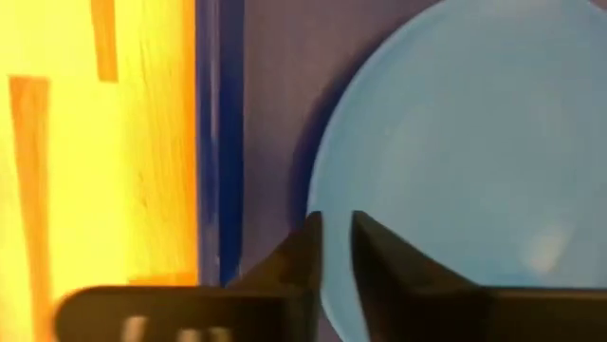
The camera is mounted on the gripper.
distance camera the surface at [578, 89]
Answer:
6.5 inches
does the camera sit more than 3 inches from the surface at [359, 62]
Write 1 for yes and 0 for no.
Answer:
1
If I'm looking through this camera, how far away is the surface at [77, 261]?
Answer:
5.4 inches
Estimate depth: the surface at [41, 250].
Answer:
5.2 inches
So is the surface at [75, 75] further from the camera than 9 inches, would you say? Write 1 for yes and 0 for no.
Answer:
0
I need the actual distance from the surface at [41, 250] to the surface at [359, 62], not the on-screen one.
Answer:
6.8 inches
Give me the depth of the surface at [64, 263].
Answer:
5.4 inches
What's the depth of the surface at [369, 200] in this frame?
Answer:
6.1 inches
